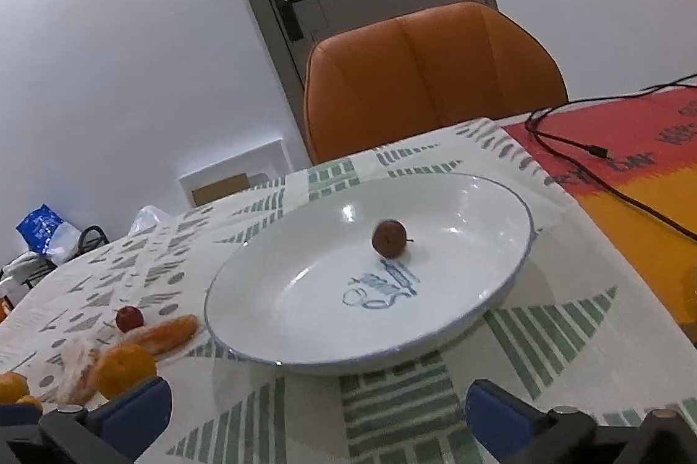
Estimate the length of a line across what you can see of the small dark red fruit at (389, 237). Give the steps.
Physical span ≈ 2.6 cm
Endpoints: (381, 255), (398, 221)
Span in pixels = √((398 - 381)² + (255 - 221)²) = 38 px
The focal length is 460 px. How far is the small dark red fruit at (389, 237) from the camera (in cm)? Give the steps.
Depth = focal length · physical span / span in pixels = 460 · 2.6 / 38 = 31.5 cm
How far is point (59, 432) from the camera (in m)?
0.074
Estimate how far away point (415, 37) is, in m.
0.763
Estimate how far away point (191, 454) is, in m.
0.226
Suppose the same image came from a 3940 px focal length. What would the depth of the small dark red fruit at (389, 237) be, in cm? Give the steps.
Depth = focal length · physical span / span in pixels = 3940 · 2.6 / 38 = 269.6 cm
